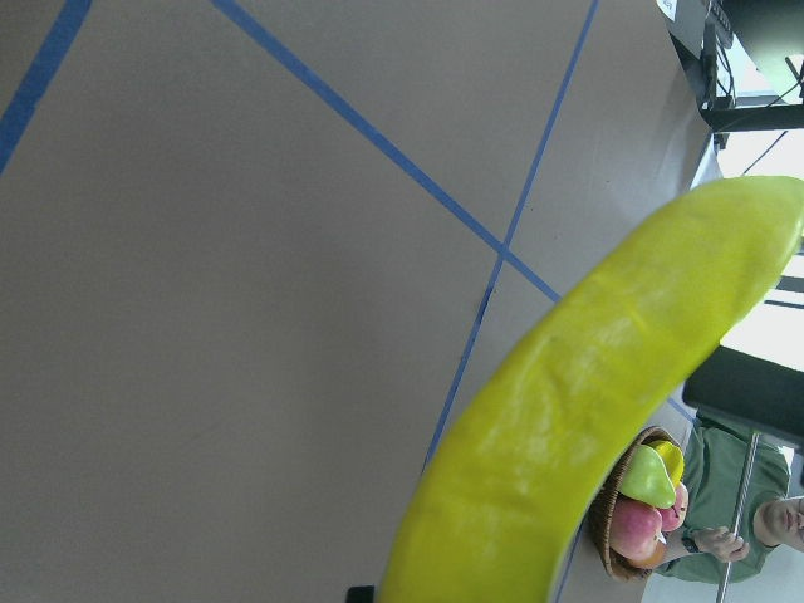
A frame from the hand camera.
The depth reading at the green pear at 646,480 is 79 cm.
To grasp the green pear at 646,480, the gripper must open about 7 cm.
